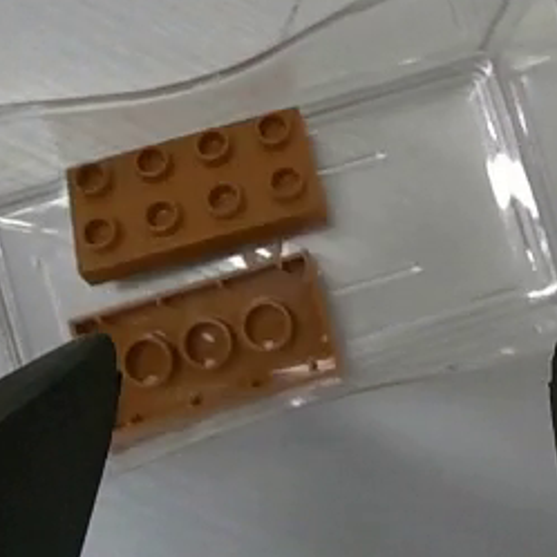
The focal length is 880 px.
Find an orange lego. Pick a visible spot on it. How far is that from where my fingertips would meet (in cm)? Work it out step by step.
Where the fingertips would meet: pixel (329, 359), depth ≈ 14.9 cm
Orange lego: pixel (213, 191), depth ≈ 22.4 cm
Forward = object depth - fingertip depth = 22.4 - 14.9 = 7.5 cm
Right of the fingertips ≈ -3.2 cm
Down from the fingertips ≈ -3.3 cm
Distance = √(forward² + right² + down²) = √(7.5² + (-3.2)² + (-3.3)²) = 8.8 cm
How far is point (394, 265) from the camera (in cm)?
23.8
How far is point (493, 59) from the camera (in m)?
0.241
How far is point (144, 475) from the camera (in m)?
0.234
